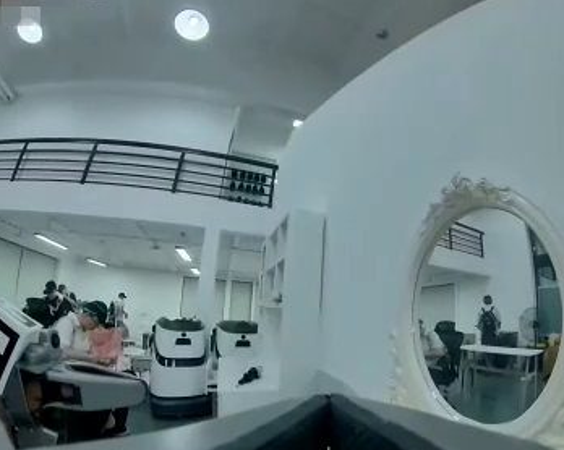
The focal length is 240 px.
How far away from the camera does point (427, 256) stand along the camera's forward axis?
2.202 feet

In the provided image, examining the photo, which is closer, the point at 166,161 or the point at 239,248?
the point at 166,161

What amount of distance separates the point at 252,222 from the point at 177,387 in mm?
2519

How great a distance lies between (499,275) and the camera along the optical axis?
1.419ft

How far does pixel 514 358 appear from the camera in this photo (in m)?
0.331

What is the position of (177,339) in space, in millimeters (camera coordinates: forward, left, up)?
(2397, 1166, -1173)

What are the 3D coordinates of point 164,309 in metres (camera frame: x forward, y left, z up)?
(6.399, 3.359, -2.241)

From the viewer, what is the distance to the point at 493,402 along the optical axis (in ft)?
1.093

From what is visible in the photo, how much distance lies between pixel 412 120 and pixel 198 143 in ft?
13.799

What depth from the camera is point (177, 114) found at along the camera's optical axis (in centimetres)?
455.3

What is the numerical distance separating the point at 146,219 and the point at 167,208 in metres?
0.356

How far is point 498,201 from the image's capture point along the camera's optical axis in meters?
0.447

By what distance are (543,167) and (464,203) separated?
220 mm

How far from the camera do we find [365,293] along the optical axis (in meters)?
0.996

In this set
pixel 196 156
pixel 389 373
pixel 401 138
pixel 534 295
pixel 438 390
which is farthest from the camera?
pixel 196 156

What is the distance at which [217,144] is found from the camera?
4531 millimetres

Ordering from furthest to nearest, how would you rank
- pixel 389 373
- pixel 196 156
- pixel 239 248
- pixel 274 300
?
pixel 239 248 > pixel 196 156 > pixel 274 300 > pixel 389 373

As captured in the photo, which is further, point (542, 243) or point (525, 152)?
point (525, 152)

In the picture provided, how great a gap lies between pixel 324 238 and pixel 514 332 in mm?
1278

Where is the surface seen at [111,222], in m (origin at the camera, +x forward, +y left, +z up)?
(3.728, 2.773, 0.135)

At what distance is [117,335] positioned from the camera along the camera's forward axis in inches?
107.10

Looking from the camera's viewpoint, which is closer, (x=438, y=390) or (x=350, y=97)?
(x=438, y=390)

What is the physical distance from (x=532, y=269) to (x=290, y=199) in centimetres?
256.0
